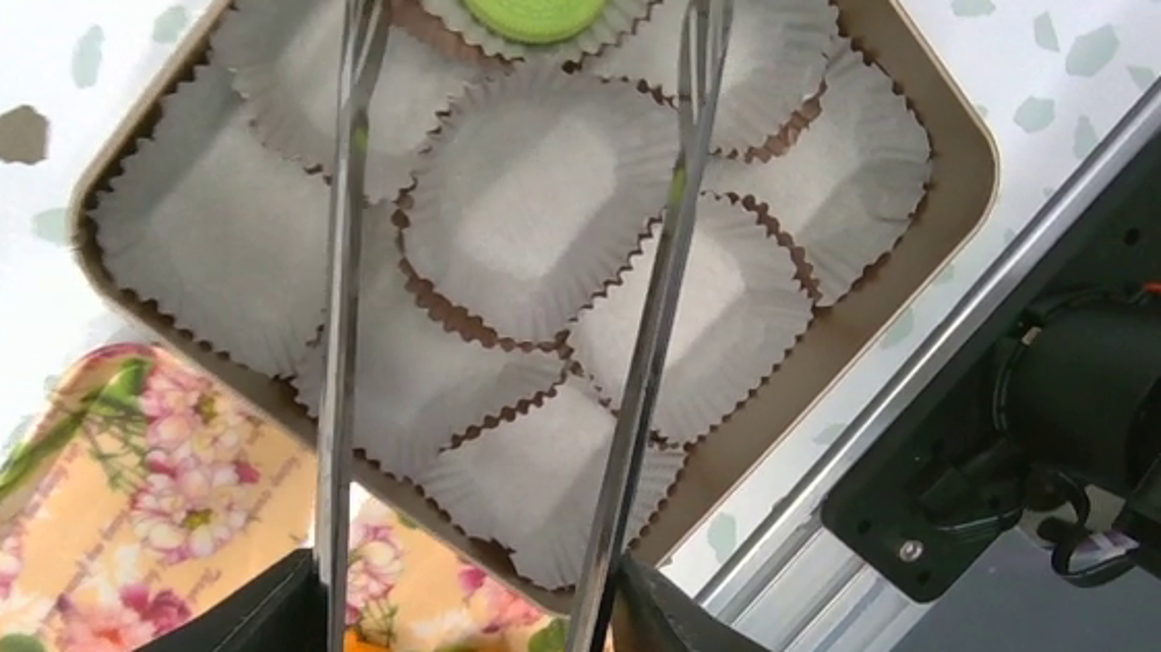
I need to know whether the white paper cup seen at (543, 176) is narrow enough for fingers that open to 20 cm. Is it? Yep.
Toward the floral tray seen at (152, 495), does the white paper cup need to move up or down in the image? Down.
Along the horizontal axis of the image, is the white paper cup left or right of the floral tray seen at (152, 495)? Right.
